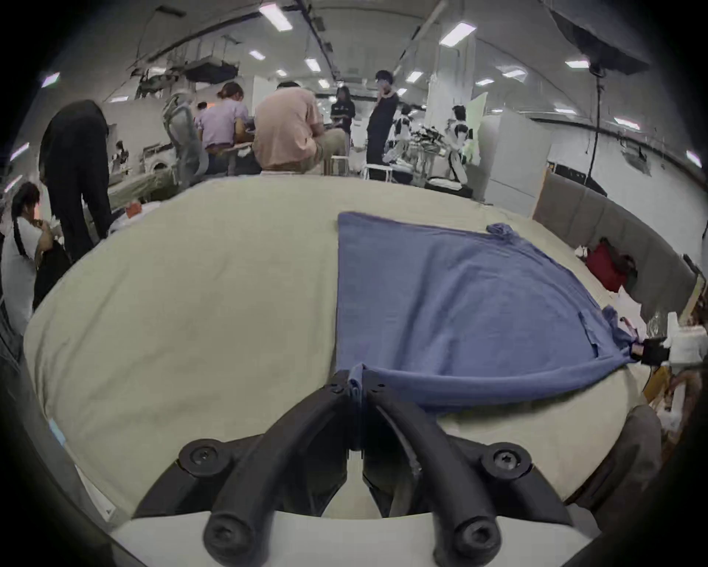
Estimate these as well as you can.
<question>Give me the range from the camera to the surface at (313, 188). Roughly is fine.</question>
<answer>It's 681 millimeters away.</answer>
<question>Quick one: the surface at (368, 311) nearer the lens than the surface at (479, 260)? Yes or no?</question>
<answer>Yes</answer>
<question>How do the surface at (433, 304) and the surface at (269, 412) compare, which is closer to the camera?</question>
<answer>The surface at (269, 412) is in front.</answer>
